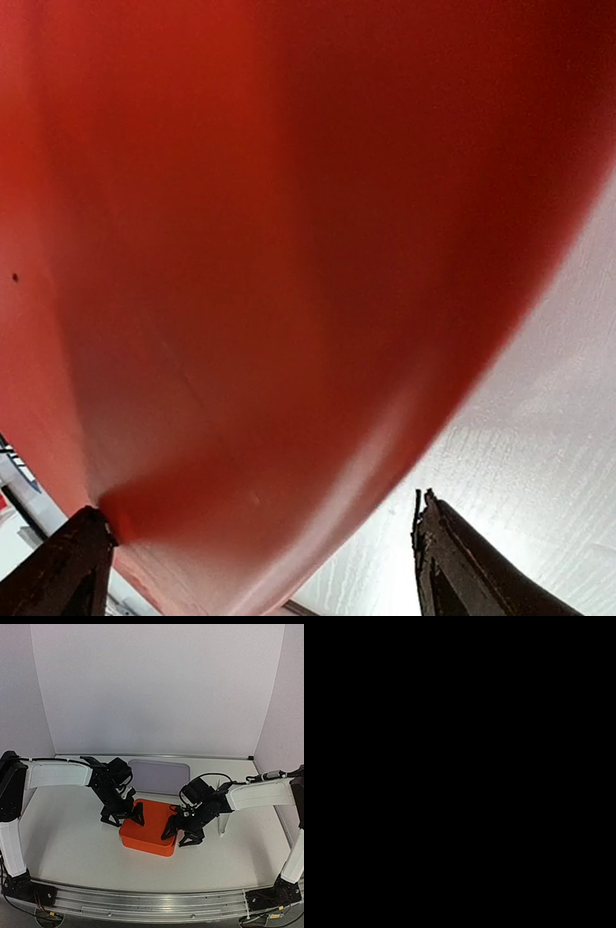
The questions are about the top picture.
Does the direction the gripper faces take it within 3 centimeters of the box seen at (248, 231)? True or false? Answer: False
